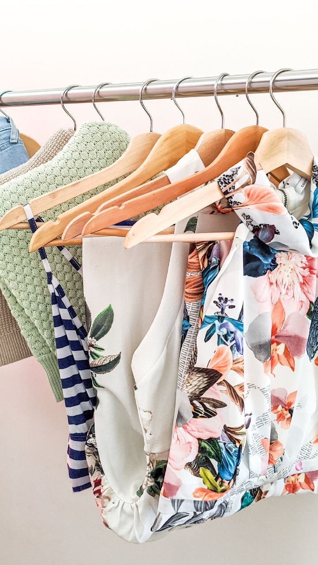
Q1. camera to the wooden hanger at (192, 181) distance pls
A1. About 911 millimetres from the camera.

Q2. camera to the clothes hanging on rack at (134, 369) distance pls
A2. About 956 millimetres from the camera.

Q3. camera to the spot at pixel (282, 417) distance pls
A3. About 975 millimetres from the camera.

Q4. camera to the spot at pixel (51, 292) distance pls
A4. About 976 millimetres from the camera.

